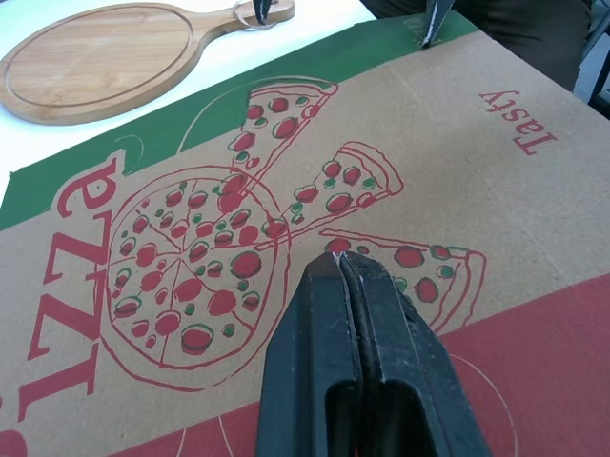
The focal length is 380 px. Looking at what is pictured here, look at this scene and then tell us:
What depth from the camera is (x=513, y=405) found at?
8.1 centimetres

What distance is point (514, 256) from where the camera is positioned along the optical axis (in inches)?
3.91

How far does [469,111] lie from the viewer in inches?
5.28

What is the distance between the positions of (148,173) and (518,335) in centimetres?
16.1

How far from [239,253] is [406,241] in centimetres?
5.7

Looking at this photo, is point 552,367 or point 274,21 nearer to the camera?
point 552,367

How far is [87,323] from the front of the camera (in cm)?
13.6

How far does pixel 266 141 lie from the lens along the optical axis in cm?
16.1

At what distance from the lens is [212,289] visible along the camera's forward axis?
0.416 feet

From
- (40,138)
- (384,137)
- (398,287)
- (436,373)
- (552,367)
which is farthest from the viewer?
(40,138)

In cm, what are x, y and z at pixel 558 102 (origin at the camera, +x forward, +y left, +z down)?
(12.5, -8.5, -4.2)

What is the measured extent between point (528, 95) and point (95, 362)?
0.175 meters

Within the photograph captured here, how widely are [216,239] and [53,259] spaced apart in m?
0.082

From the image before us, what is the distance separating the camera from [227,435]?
9.8 cm

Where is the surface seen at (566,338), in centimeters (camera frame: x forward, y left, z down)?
(8.5, -6.0, 2.5)

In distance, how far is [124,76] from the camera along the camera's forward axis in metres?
0.257

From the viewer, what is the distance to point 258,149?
160mm

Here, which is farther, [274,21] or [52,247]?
[274,21]

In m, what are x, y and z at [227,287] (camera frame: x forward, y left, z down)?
(0.125, 0.026, 0.020)

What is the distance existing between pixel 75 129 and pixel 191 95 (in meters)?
0.084

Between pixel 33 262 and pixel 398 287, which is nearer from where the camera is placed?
pixel 398 287

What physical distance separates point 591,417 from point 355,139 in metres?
0.107

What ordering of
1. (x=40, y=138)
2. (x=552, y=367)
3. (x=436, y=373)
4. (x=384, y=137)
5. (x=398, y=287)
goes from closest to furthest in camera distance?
(x=436, y=373), (x=552, y=367), (x=398, y=287), (x=384, y=137), (x=40, y=138)
